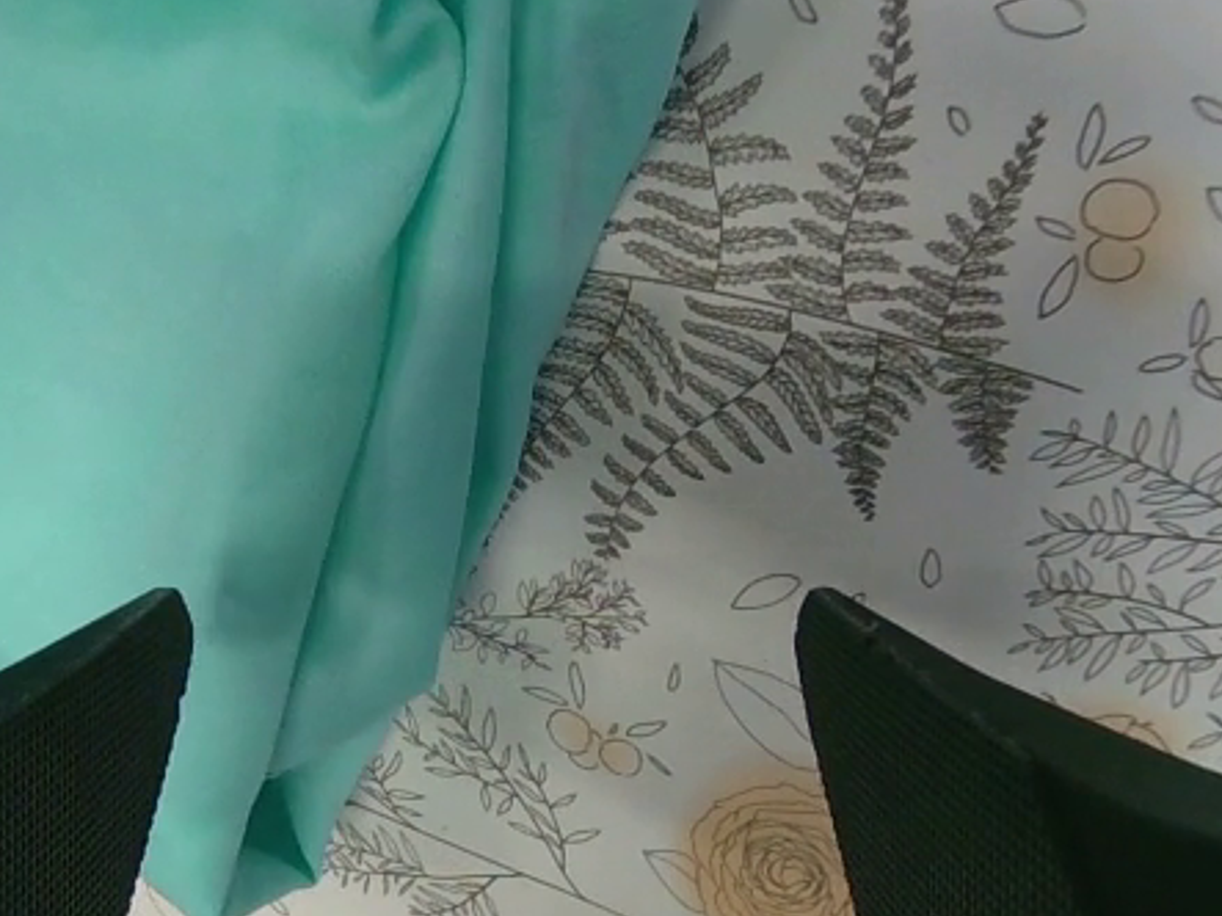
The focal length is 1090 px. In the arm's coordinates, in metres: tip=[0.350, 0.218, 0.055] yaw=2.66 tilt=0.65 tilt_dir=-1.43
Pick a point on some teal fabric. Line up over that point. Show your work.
Teal fabric: pixel (122, 180)
Spot straight below the gripper: (594, 508)
Offset right in the picture ≈ -0.069 m
Offset up in the picture ≈ 0.055 m
Picture right, in the arm's axes = (cos(yaw), sin(yaw)) = (cos(2.66), sin(2.66)) = (-0.886, 0.463)
Picture up, in the arm's axes = (-sin(yaw), cos(yaw)) = (-0.463, -0.886)
Move = offset right × picture right + offset up × picture up = -0.069 × (-0.886, 0.463) + 0.055 × (-0.463, -0.886) = (0.036, -0.081) m
Target = tip + move = (0.350, 0.218) + (0.036, -0.081) = (0.386, 0.137) m
Length of the move = √(0.036² + (-0.081)²) = 0.089 m
Already lined up (within 0.02 m)? 0.089 ≥ 0.02, so no
